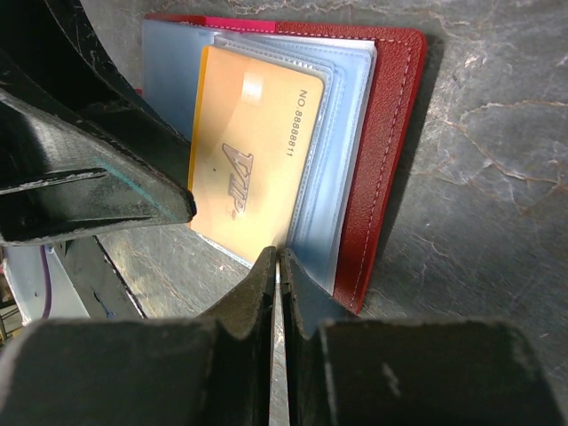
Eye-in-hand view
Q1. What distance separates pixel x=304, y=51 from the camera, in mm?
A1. Roughly 117 millimetres

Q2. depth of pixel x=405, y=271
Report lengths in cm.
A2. Roughly 12.2 centimetres

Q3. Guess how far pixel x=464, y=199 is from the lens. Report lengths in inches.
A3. Roughly 4.1 inches

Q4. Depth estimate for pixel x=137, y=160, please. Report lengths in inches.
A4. Roughly 5.1 inches

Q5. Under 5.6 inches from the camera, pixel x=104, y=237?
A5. No

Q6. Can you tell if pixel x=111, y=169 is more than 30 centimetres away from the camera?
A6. No

